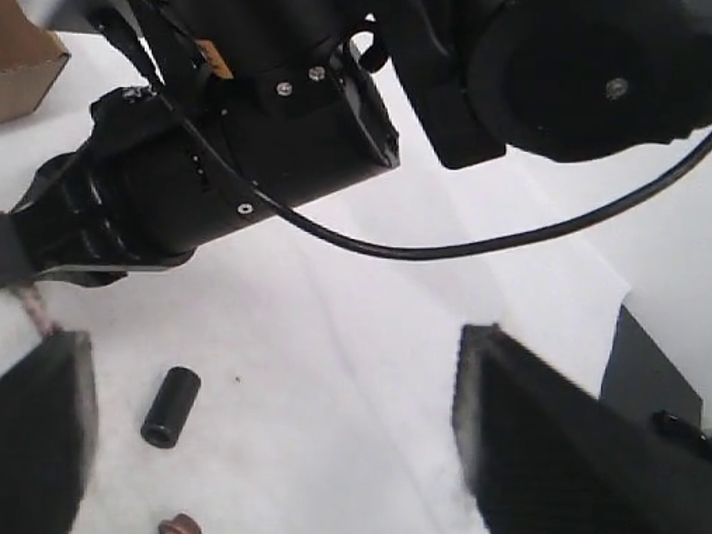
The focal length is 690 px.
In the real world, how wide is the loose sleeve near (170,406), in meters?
0.017 m
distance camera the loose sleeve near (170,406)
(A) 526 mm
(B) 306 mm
B
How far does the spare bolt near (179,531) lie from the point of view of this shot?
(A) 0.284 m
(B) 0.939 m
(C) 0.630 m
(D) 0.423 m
A
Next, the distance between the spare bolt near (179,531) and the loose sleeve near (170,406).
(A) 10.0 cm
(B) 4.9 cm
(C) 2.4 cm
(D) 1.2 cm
B
